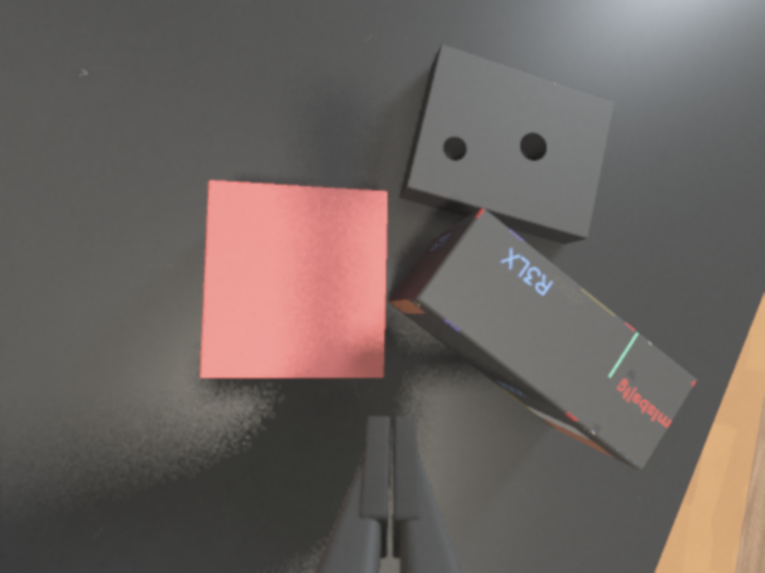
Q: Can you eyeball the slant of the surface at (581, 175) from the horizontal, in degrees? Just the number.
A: 0
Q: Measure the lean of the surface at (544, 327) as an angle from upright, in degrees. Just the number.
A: 90
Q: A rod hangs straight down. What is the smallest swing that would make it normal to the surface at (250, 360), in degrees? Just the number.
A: 0
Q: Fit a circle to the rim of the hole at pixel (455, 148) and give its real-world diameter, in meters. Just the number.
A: 0.01
